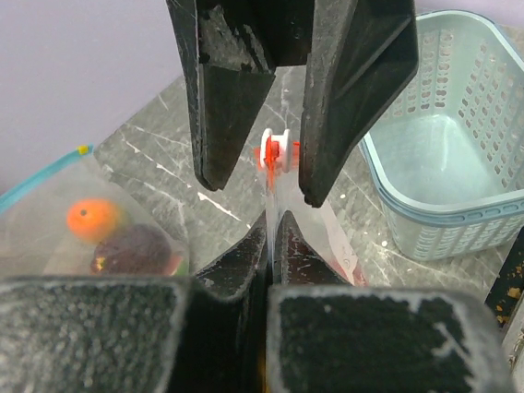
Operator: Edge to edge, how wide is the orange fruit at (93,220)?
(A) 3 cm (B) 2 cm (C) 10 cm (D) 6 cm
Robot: D
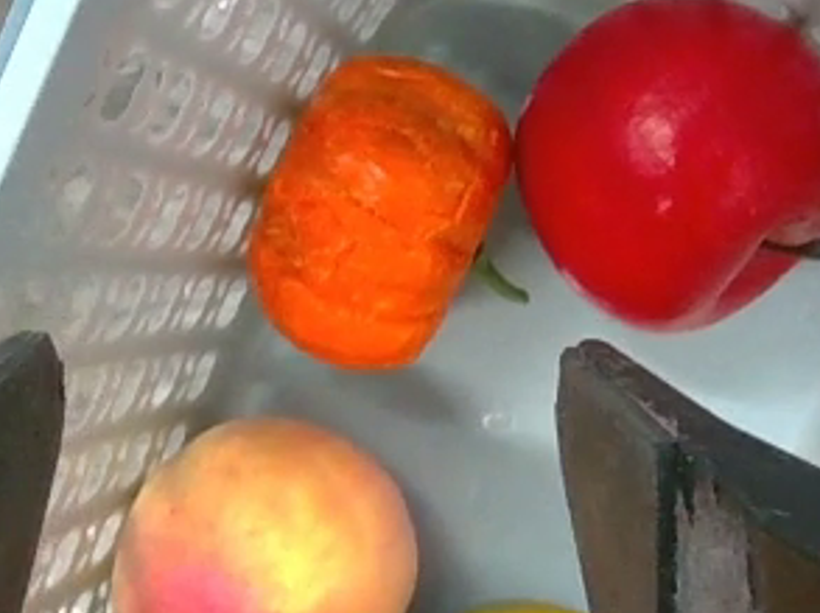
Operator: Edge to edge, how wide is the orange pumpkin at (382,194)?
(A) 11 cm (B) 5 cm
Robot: B
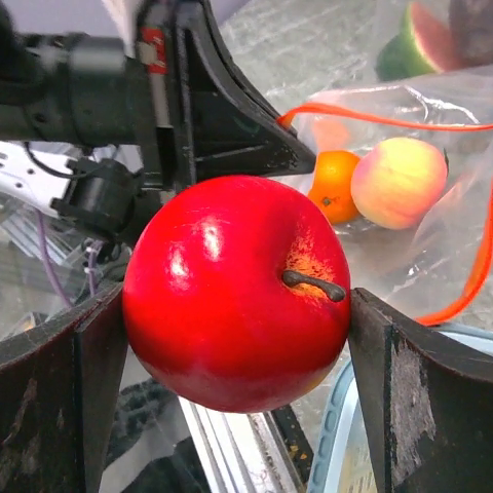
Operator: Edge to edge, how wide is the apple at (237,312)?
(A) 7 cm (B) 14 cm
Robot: A
